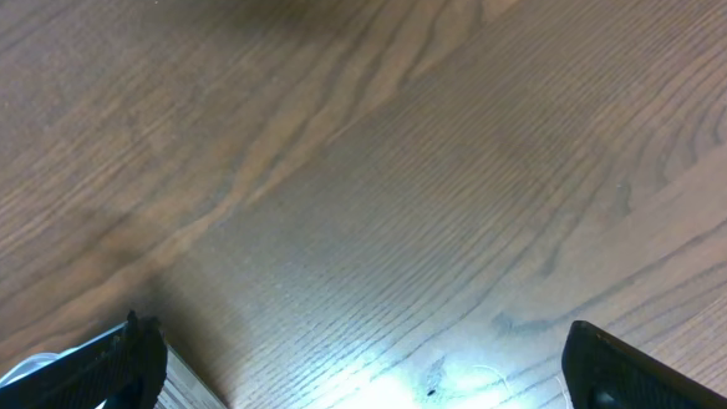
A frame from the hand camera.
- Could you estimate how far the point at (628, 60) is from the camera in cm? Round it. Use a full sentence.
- The point at (628, 60) lies at roughly 30 centimetres from the camera.
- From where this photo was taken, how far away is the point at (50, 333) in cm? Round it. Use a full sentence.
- The camera sees the point at (50, 333) at a depth of 30 centimetres.
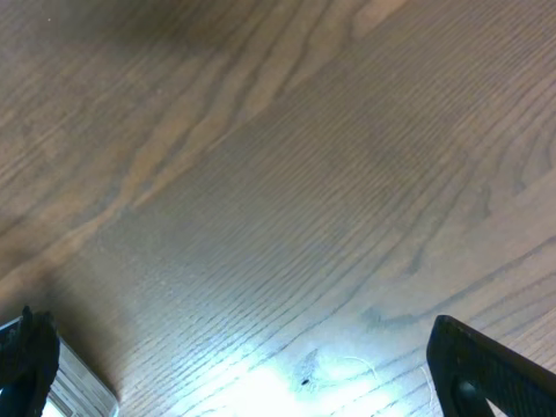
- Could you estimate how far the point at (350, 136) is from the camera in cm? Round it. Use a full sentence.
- The point at (350, 136) lies at roughly 30 centimetres from the camera.
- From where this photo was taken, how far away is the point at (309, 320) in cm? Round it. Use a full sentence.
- The camera sees the point at (309, 320) at a depth of 31 centimetres.
